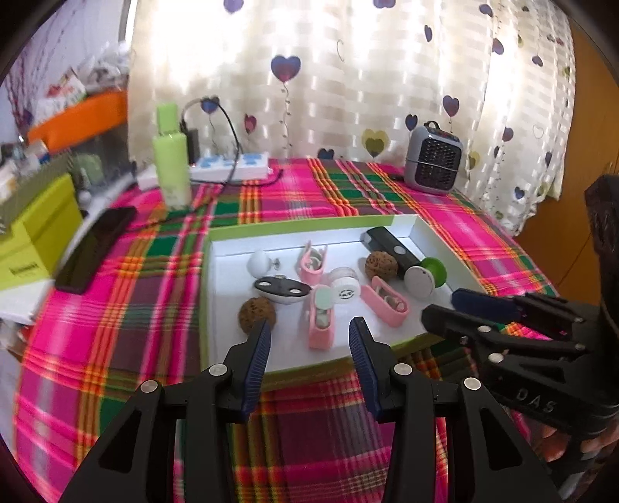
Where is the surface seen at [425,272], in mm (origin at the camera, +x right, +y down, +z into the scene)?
(104, 8, 196)

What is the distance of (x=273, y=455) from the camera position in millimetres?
110

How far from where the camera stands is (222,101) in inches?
16.60

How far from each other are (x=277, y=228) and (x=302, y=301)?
77 millimetres

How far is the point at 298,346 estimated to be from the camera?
0.172m

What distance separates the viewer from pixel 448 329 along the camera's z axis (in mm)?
118

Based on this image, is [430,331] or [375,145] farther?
[375,145]

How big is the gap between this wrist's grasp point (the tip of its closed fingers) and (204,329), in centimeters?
6.9

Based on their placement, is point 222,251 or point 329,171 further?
point 329,171

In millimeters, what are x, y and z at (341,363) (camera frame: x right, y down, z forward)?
(19, 60, 134)

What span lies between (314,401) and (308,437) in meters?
0.026

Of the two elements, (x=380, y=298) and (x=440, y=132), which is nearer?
(x=380, y=298)

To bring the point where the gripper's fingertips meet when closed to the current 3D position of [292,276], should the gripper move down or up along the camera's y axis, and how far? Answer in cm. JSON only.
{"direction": "up", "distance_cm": 2.2}

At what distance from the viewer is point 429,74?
1.353 feet

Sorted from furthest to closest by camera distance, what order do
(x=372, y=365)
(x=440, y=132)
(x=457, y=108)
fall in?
(x=457, y=108)
(x=440, y=132)
(x=372, y=365)

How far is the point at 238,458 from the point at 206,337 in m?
0.084

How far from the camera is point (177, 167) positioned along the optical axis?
0.266 m

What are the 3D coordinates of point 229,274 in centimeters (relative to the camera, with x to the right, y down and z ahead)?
(-7.6, 1.0, 21.8)

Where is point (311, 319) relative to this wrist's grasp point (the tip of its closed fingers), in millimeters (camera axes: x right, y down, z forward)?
(2, 5, 35)

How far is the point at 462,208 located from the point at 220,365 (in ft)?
1.627

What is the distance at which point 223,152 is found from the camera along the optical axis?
0.505 metres

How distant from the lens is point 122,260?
21.5cm

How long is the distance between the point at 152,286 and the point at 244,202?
17.7 centimetres

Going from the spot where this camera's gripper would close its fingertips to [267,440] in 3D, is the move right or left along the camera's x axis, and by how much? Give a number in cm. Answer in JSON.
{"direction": "left", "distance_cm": 2.6}

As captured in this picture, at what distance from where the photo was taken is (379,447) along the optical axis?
0.383 feet

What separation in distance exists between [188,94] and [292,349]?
0.552 m

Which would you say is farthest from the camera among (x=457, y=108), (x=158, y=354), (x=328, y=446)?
(x=457, y=108)
